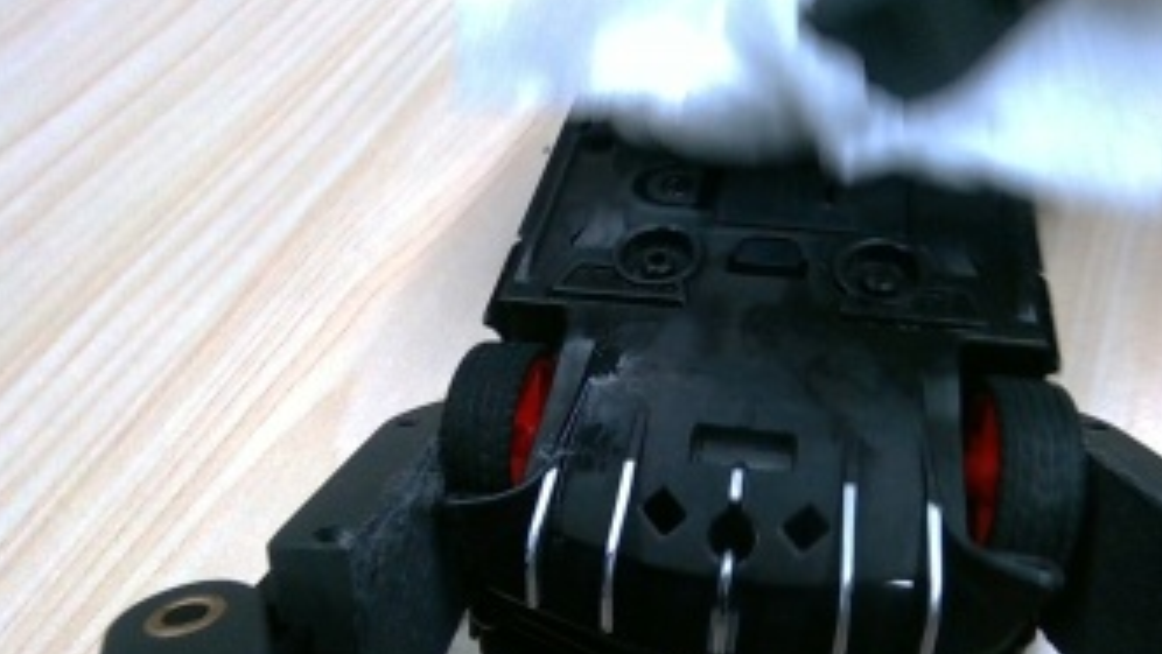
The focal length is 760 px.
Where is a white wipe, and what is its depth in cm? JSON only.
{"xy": [680, 54], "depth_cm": 9.8}
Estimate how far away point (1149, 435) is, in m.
0.118
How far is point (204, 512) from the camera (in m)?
0.123
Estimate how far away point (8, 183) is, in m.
0.166
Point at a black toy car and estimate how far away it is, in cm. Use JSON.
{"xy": [761, 452], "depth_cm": 7.4}
